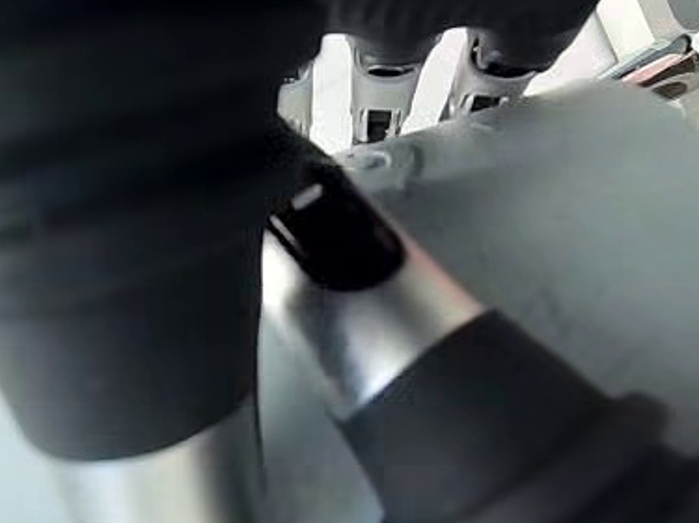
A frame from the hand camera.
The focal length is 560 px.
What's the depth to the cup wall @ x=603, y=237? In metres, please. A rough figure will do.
From the viewpoint of this photo, the cup wall @ x=603, y=237 is 0.10 m away.

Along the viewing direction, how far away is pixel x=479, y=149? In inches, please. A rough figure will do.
From the lens, pixel x=479, y=149 is about 4 in away.

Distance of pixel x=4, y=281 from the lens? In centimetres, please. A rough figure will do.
Along the camera's viewing axis, pixel x=4, y=281 is 5 cm out.

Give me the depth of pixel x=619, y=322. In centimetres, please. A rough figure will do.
From the lens, pixel x=619, y=322 is about 9 cm away.

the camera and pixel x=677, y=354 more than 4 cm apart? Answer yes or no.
yes

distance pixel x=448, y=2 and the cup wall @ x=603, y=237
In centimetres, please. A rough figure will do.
The cup wall @ x=603, y=237 lies at a distance from pixel x=448, y=2 of about 4 cm.

